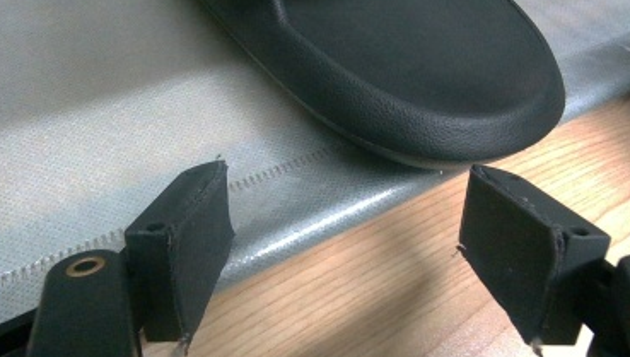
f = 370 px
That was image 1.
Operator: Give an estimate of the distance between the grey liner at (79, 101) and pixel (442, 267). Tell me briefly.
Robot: roughly 13.5 centimeters
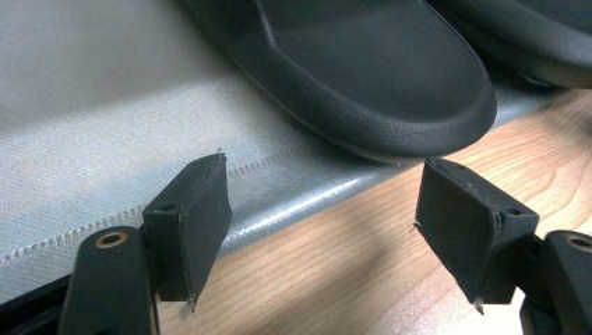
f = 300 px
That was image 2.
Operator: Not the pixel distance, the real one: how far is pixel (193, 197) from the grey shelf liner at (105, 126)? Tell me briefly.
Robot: 8.1 centimeters
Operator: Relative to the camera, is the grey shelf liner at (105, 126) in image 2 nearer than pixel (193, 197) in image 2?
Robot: no
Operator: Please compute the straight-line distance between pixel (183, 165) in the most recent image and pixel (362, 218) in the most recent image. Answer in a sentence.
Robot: My estimate is 7.2 centimeters.
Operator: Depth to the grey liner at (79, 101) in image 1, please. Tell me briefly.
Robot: Close to 12.9 centimeters.
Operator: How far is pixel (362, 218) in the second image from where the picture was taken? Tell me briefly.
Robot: 11.8 centimeters from the camera.
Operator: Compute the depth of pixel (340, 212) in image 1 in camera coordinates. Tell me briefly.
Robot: About 11.1 centimeters.
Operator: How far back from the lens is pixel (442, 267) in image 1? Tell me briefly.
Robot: Depth: 11.3 centimeters.
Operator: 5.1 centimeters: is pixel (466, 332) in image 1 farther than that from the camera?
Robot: yes
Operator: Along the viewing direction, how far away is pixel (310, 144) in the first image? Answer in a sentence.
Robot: The camera is 12.7 centimeters from pixel (310, 144) in the first image.
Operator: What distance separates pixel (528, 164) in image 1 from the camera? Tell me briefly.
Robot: Estimated at 13.8 centimeters.
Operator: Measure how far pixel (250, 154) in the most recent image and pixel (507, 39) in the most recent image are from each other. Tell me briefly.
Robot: Approximately 12.4 centimeters.
